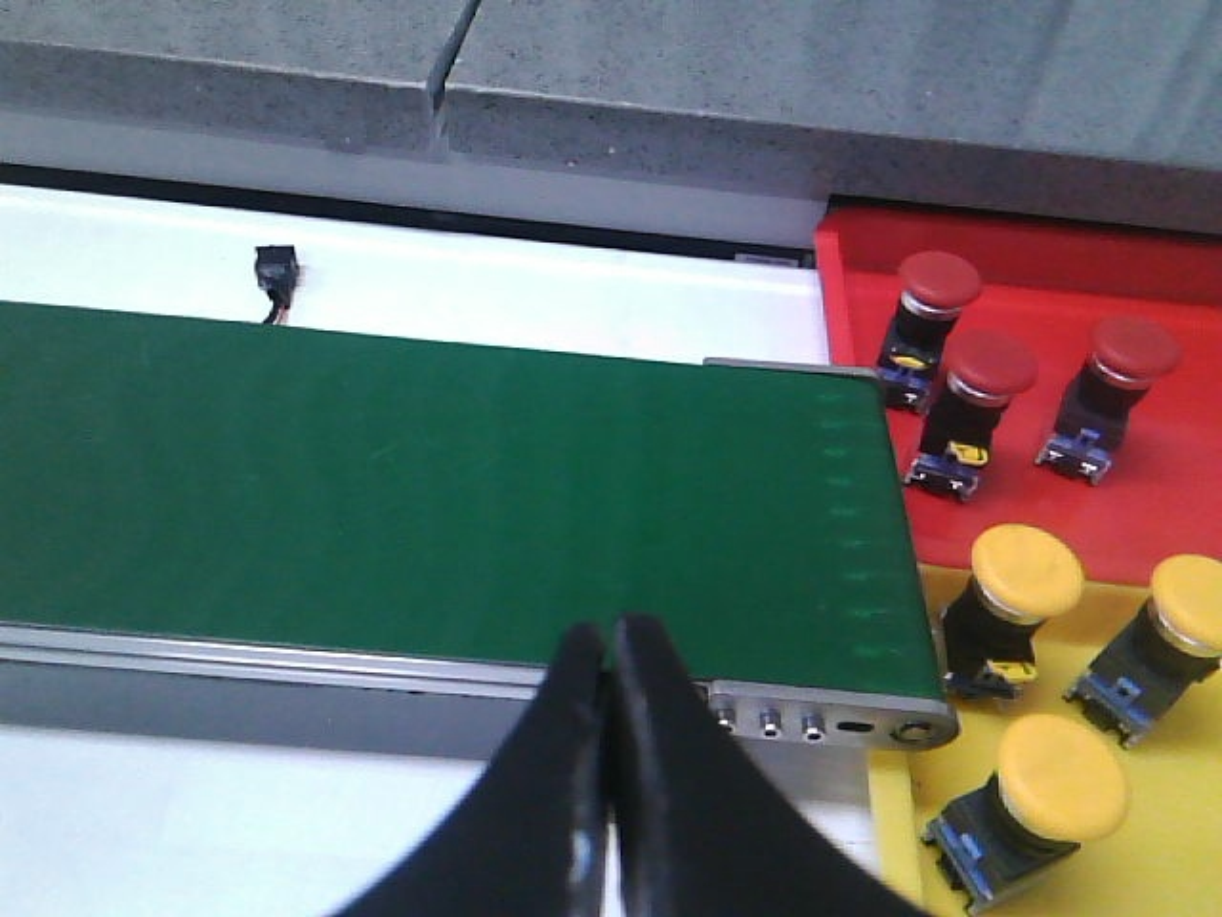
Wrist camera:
The yellow tray @ (1159, 864) to the red button @ (940, 277), how far? Answer in inches. Answer: 9.8
The yellow button @ (1062, 782) to the red tray @ (1054, 276), how far? Answer in inches. Answer: 14.2
Looking at the picture, what's the actual width of the yellow button @ (1062, 782)? Answer in inches. Answer: 1.4
will need to grip the red button @ (940, 277), how wide is it
Answer in inches. Answer: 1.4
